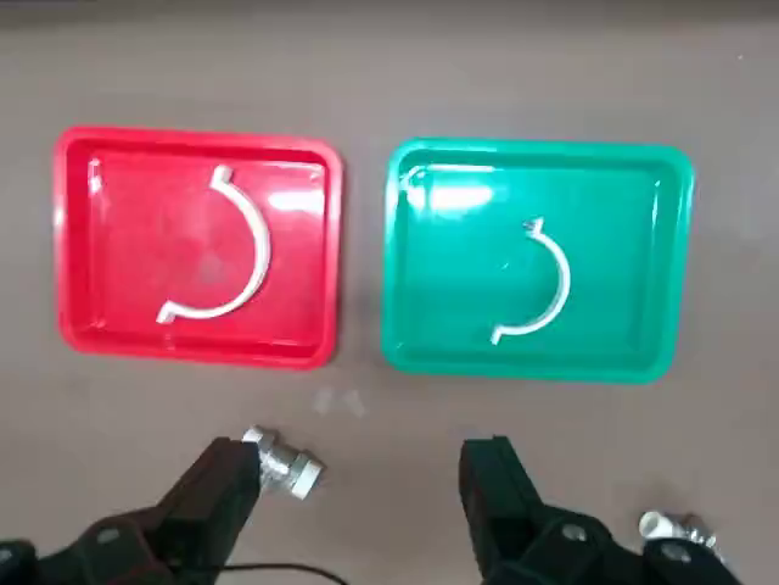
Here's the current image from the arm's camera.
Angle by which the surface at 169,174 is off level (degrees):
0°
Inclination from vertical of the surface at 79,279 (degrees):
34°
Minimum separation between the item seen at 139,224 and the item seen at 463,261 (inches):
2.0 inches
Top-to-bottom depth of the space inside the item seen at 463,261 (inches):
0.9 inches
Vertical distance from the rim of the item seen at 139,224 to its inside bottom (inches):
0.8 inches
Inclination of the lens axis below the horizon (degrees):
83°
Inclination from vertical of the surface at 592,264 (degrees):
90°
